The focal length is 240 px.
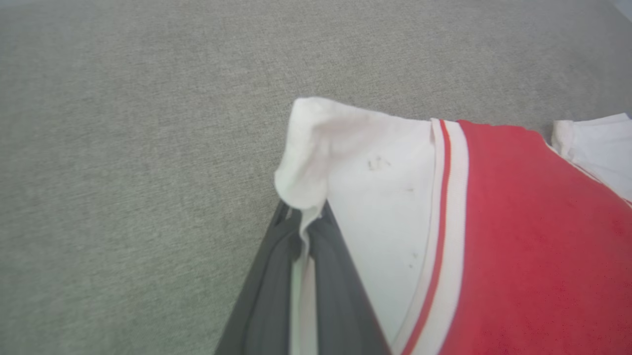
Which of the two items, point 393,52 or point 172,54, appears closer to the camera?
point 172,54

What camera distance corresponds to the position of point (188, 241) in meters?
0.133

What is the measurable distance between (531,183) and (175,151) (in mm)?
241

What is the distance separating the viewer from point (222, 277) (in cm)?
12.8

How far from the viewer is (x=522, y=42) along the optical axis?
0.790ft

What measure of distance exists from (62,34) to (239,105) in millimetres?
170

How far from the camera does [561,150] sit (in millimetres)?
186

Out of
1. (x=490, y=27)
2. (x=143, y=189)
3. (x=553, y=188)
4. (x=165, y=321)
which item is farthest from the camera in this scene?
(x=490, y=27)

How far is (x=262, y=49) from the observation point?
19.2cm

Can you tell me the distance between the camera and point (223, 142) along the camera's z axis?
15.6 centimetres

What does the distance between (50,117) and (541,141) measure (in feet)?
1.180

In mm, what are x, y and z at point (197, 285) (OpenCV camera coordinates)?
(-62, 61, 126)

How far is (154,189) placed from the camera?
14.1cm

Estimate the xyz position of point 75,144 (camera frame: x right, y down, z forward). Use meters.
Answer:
(-0.151, -0.016, 0.146)

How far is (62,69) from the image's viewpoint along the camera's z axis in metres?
0.168

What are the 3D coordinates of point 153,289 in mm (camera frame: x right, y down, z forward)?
(-84, 62, 122)

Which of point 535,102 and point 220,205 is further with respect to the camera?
point 535,102

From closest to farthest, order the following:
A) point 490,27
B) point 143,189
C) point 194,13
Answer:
point 143,189 → point 194,13 → point 490,27

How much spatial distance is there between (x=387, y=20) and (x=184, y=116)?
0.656 ft

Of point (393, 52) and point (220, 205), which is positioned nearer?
point (220, 205)

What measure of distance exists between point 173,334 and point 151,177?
0.285 feet

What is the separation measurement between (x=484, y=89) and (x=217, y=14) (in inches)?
9.50

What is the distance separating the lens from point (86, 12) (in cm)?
19.9
